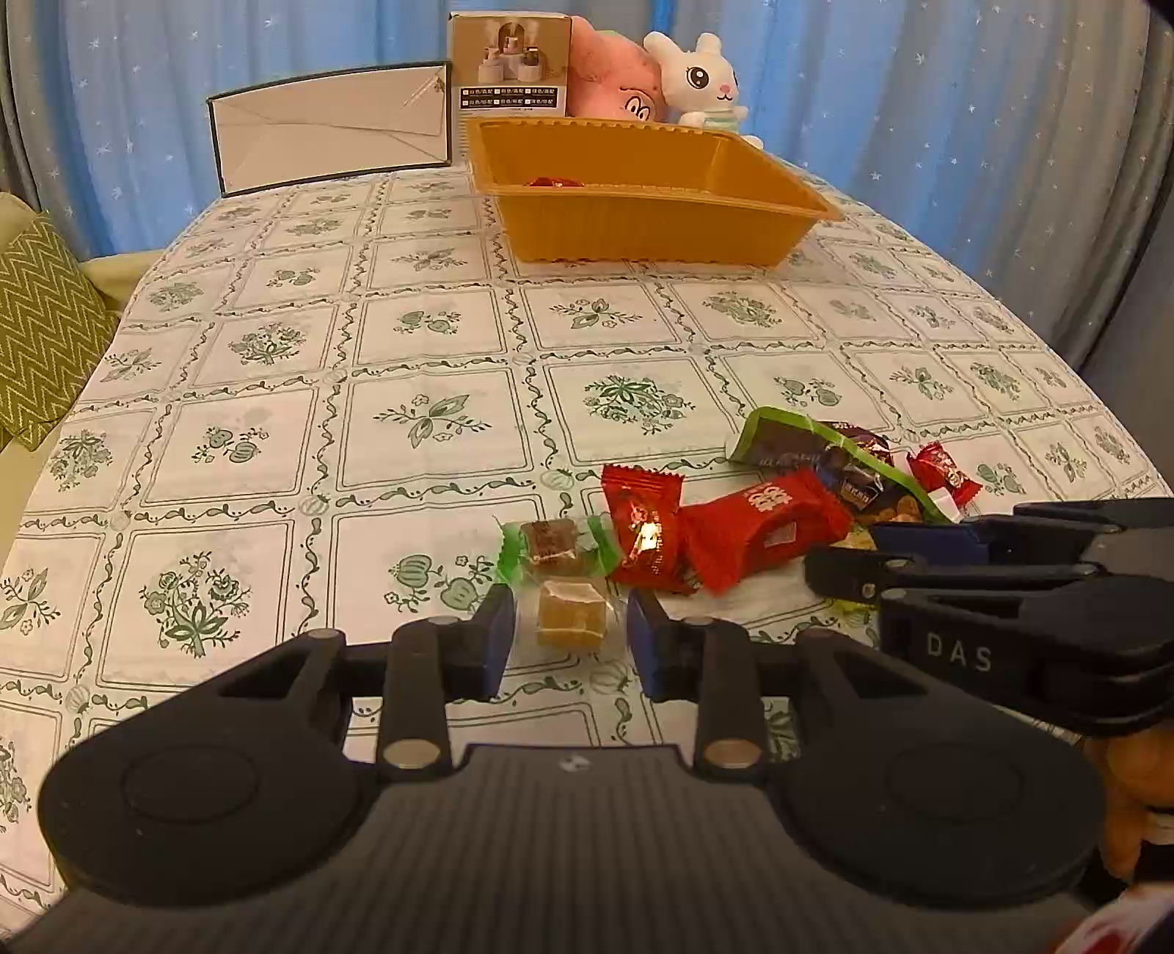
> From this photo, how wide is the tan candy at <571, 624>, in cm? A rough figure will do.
Around 2 centimetres across.
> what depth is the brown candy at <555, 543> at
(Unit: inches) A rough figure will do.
7 inches or so.
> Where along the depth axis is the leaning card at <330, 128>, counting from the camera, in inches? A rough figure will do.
The leaning card at <330, 128> sits about 19 inches away.
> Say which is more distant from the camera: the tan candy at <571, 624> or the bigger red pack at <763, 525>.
I think the bigger red pack.
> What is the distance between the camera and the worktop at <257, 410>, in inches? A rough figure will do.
It's about 10 inches away.
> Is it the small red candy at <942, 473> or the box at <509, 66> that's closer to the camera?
Closer: the small red candy
